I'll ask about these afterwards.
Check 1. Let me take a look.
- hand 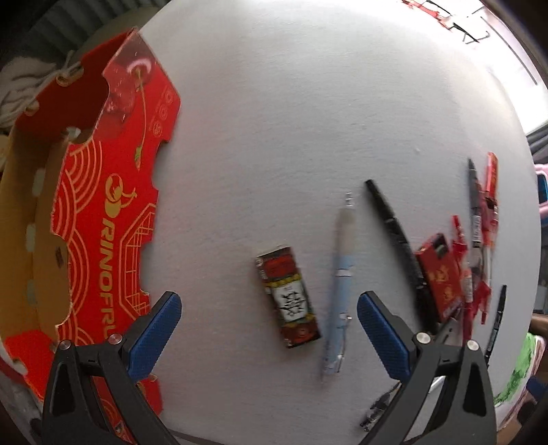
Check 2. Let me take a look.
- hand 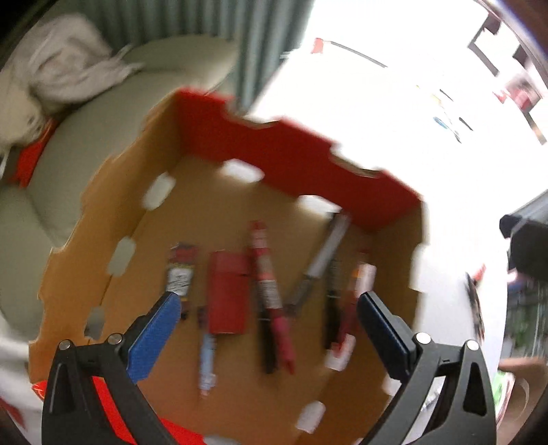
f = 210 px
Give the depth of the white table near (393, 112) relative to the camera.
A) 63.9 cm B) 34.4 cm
B) 34.4 cm
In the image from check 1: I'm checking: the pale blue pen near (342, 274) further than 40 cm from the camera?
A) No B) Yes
A) No
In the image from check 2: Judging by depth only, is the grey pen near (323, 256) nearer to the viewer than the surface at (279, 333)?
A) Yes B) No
B) No
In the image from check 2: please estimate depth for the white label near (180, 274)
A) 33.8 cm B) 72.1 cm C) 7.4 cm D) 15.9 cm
D) 15.9 cm
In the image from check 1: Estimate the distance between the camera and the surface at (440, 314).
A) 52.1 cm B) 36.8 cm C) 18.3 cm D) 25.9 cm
C) 18.3 cm
